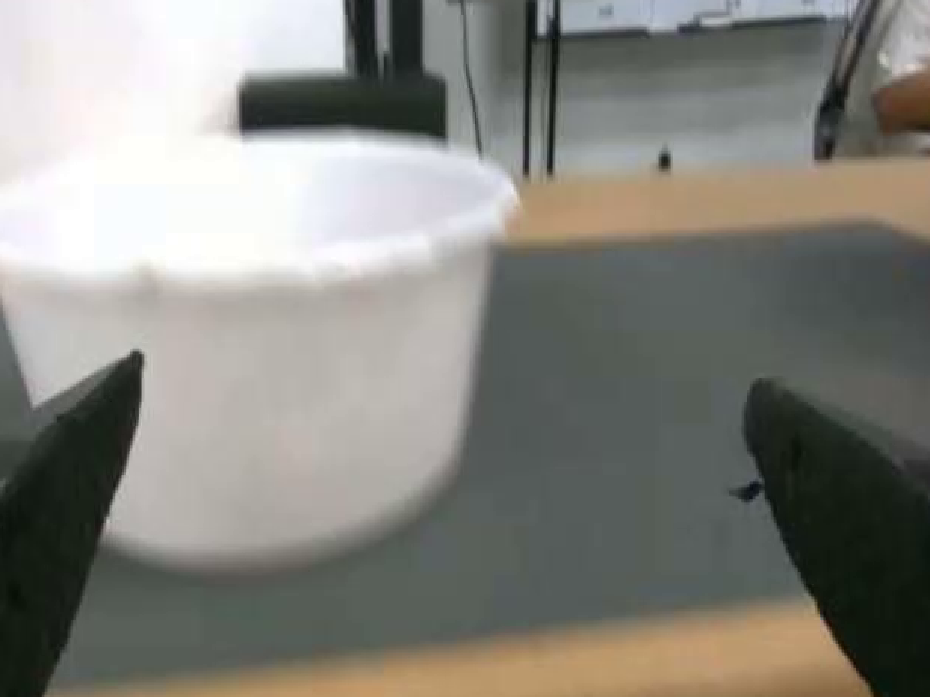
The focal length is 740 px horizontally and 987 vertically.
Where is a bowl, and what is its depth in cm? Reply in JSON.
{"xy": [248, 330], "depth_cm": 25.1}
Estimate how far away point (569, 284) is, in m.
0.55
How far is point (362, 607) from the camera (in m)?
0.28
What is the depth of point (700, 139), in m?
3.18
